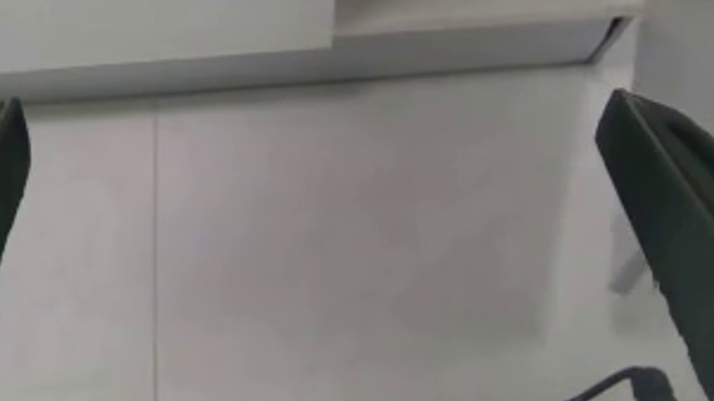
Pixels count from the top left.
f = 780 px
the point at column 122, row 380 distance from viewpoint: 73.0 cm.
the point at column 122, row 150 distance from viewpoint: 88.8 cm.
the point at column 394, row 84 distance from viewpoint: 100.2 cm.
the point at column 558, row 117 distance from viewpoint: 100.5 cm.
